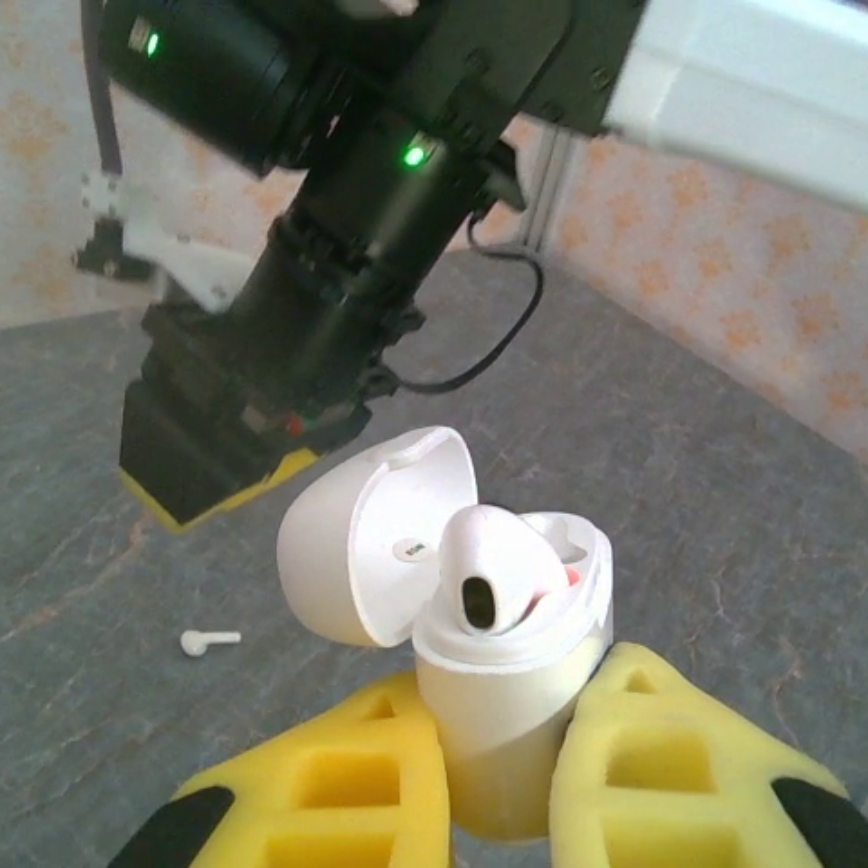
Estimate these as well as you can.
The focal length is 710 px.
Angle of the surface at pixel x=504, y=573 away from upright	47°
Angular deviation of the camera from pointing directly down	52°
